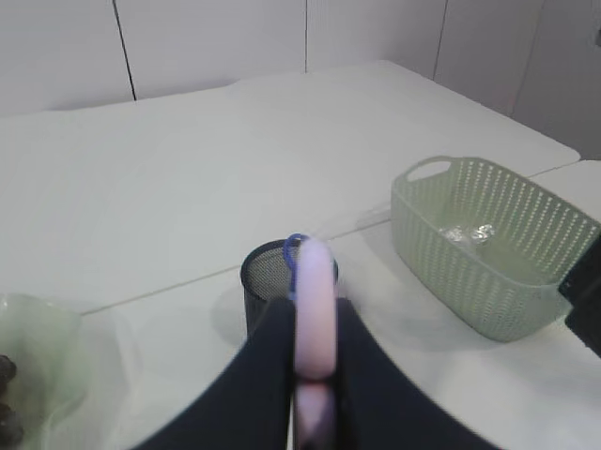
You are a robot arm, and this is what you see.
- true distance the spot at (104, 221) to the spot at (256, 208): 19.8 centimeters.
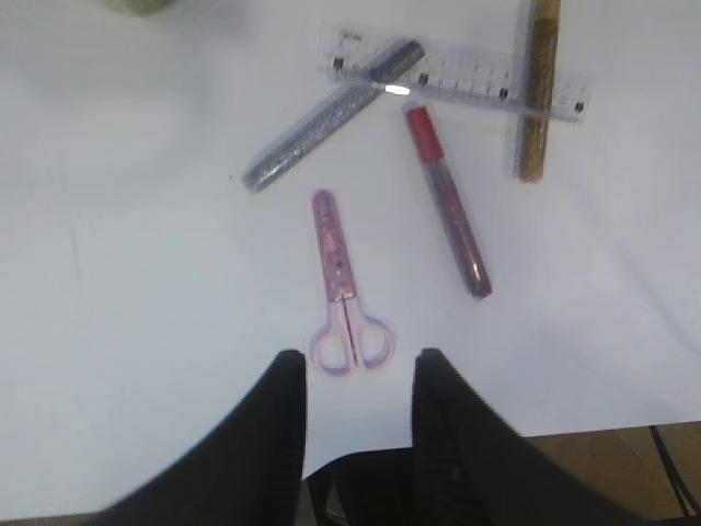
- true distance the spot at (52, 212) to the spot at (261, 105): 13.0 centimeters.
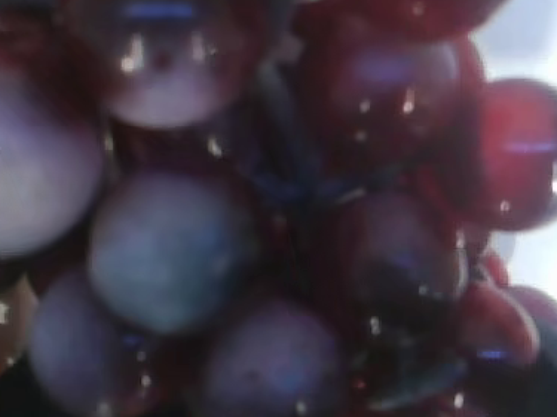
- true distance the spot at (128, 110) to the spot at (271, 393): 3.1 centimeters.
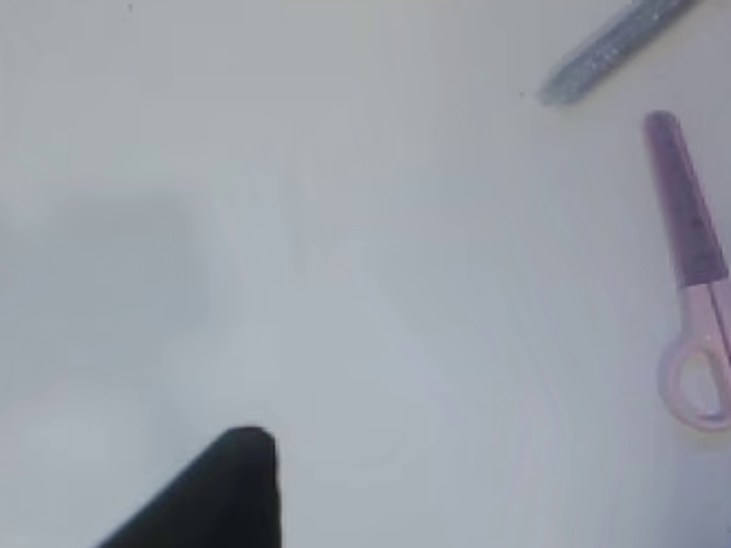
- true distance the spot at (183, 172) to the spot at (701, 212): 19.3 centimeters.
